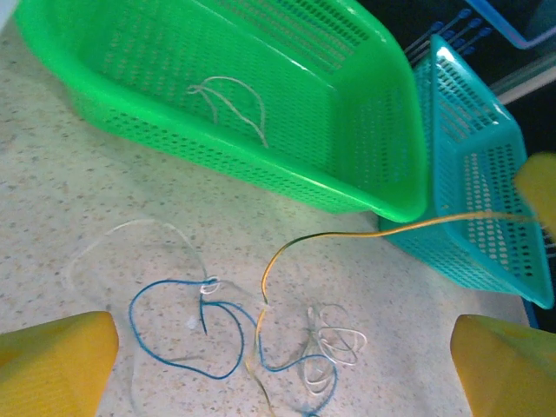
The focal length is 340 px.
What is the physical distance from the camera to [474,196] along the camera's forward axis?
581 millimetres

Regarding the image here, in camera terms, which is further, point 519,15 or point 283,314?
point 519,15

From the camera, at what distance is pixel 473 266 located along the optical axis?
0.404 meters

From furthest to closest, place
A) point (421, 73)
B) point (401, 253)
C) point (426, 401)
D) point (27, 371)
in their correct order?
point (421, 73), point (401, 253), point (426, 401), point (27, 371)

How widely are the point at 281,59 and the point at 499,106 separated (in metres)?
0.406

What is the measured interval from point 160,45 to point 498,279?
17.38 inches

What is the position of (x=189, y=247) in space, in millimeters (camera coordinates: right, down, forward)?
(-75, 33, 288)

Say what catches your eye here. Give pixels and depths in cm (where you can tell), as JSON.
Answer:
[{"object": "blue cable", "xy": [203, 320]}, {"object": "white coil", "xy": [337, 343], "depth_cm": 34.6}, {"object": "yellow cable", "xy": [352, 234]}]

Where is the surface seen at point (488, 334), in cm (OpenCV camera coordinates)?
(4.9, 3.0, 7.8)

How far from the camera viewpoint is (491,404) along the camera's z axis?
3.06 inches

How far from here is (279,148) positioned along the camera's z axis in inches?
14.88

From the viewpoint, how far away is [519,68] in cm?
69.7

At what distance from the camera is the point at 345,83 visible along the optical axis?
0.464 meters

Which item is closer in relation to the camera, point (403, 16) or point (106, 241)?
point (106, 241)

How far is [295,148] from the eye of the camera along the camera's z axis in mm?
393

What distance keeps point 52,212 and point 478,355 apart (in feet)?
0.861

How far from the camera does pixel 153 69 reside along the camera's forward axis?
0.315 meters

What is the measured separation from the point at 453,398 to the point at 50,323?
1.604ft
